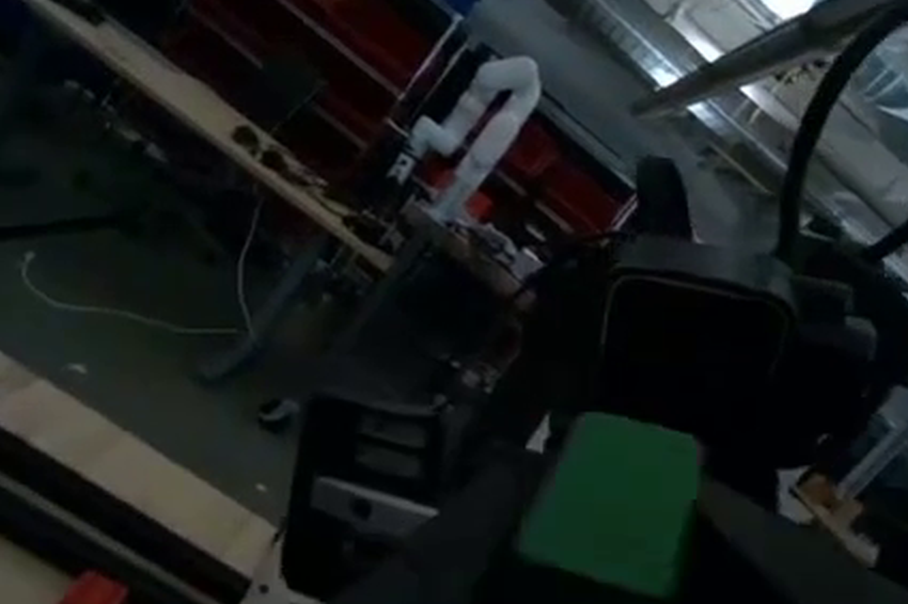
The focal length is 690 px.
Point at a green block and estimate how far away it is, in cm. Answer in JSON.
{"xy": [603, 530], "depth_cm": 8.4}
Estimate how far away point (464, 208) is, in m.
2.833
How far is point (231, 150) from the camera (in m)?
2.404
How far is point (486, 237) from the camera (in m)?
2.941
